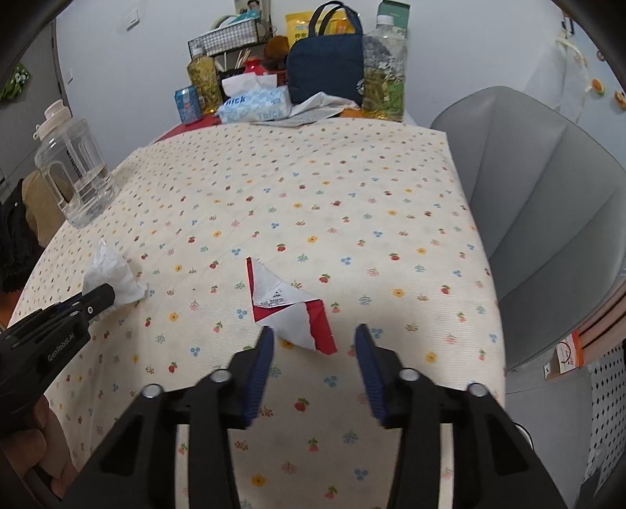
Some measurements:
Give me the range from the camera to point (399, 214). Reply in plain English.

Close to 210mm.

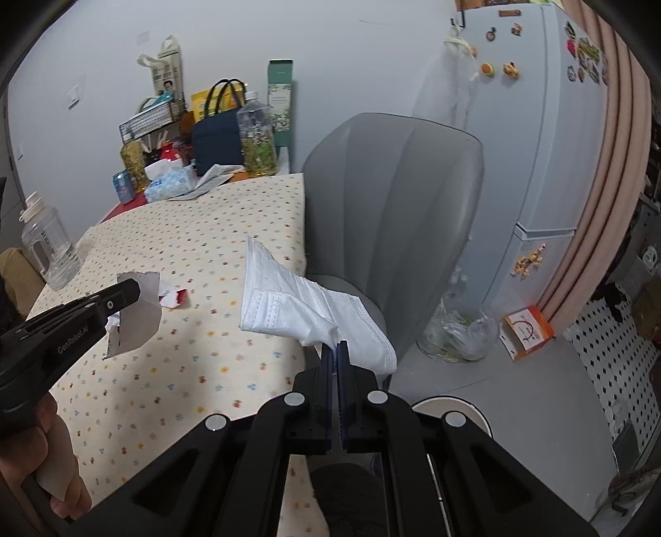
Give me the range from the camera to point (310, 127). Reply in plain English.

Close to 886mm.

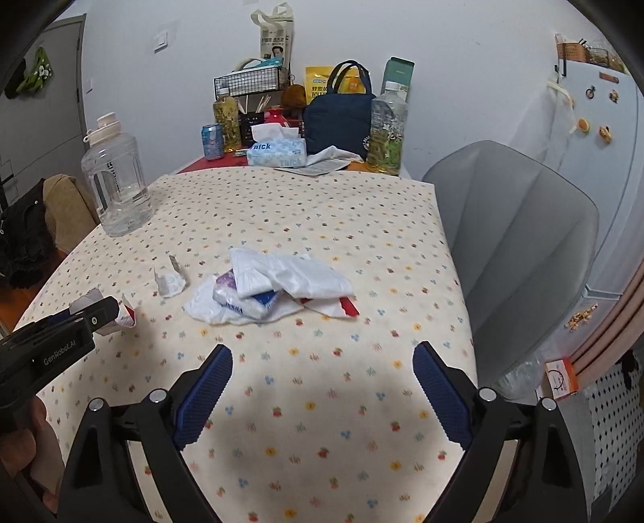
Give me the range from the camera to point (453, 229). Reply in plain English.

Close to 554mm.

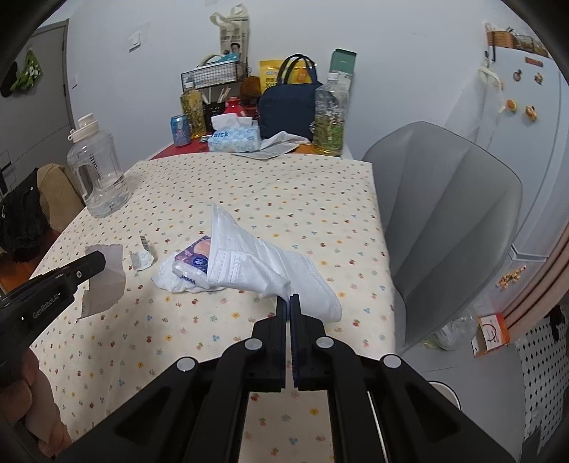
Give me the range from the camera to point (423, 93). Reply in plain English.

Close to 653mm.

